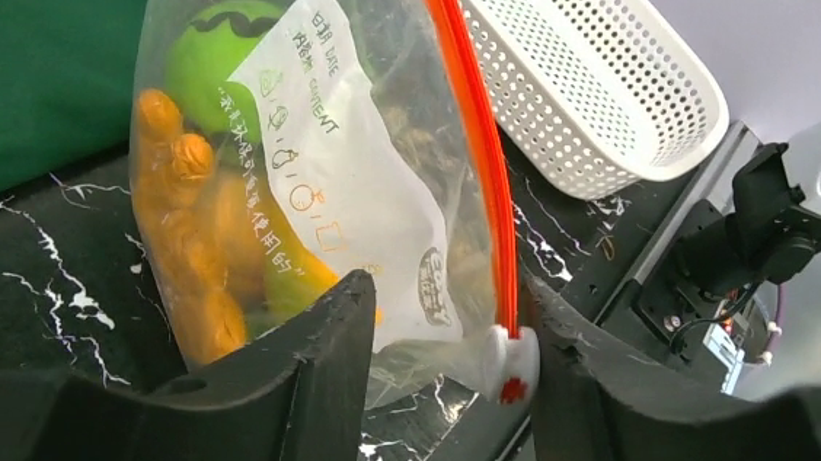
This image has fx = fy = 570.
> Measure the sideways offset of the zip strip from the jaws. (in millimeters)
right by 5mm
> fingertips to the zip strip, forward component along the gripper's pointing direction only (millimeters)?
around 28mm
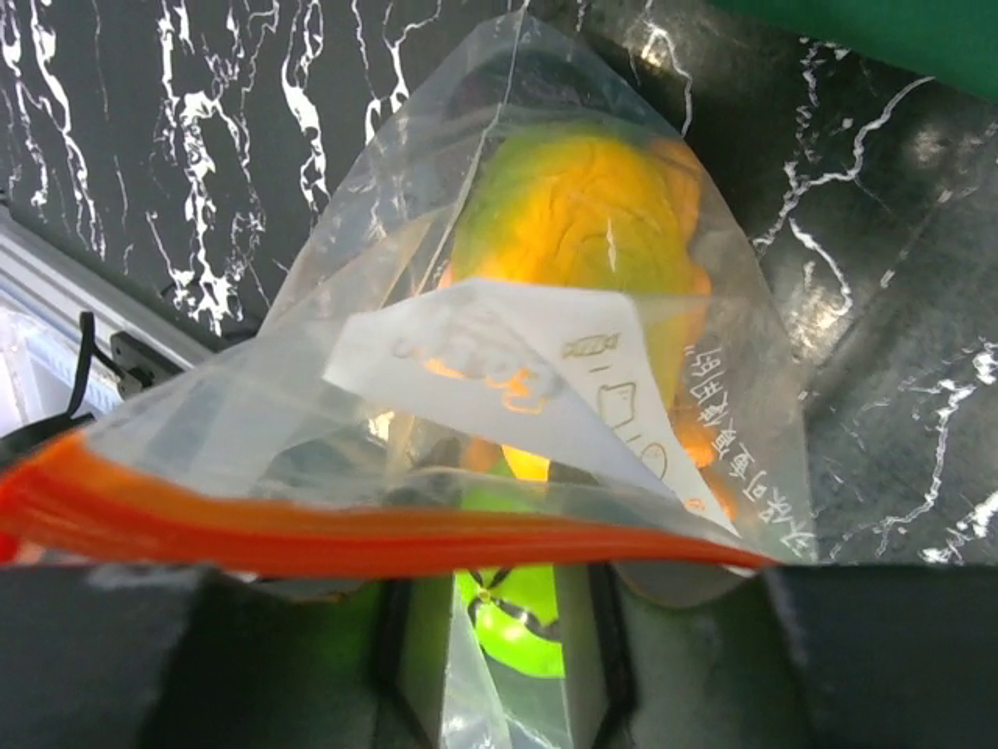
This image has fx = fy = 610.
> Measure the sideways offset of the green cloth at pixel (944, 39) from the jaws. (in millimeters)
right by 122mm
> fingertips to the green cloth at pixel (944, 39), forward component along the gripper's pointing direction only (millimeters)?
around 96mm
